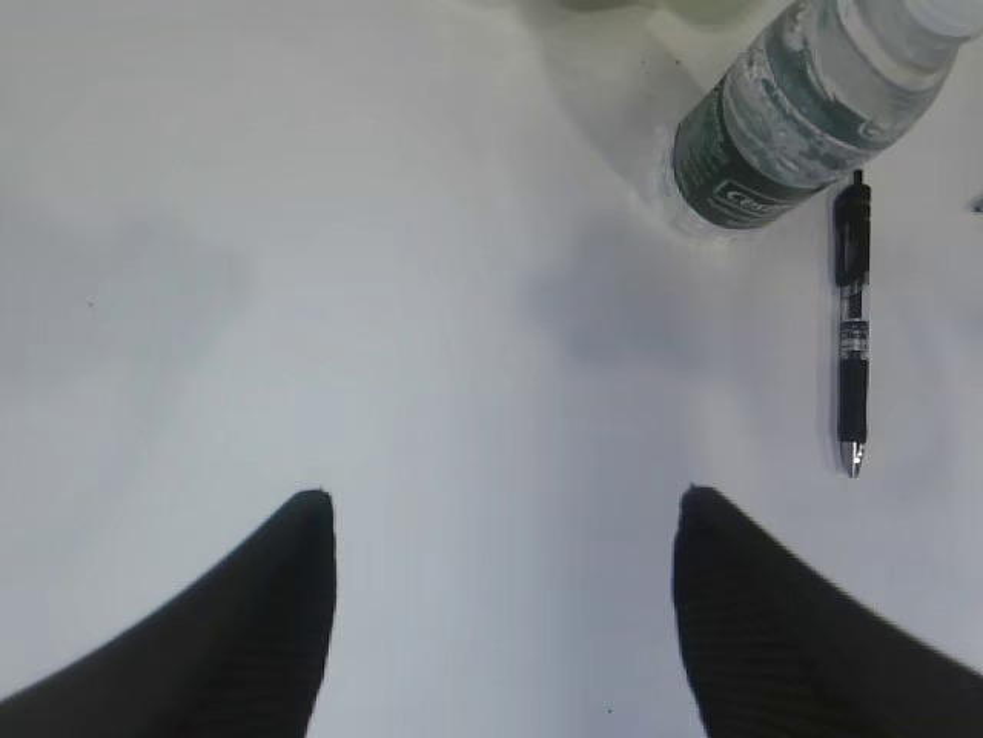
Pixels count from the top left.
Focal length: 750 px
<question>Suppose someone pokes the bottle at pixel (840,76) so it slides left in the picture; does it go away from the centre or toward the centre of the frame?</question>
<answer>toward the centre</answer>
<question>Which side edge of the image, left or right, would the bottle at pixel (840,76) reach first if pushed sideways along the shortest route out?</question>
<answer>right</answer>
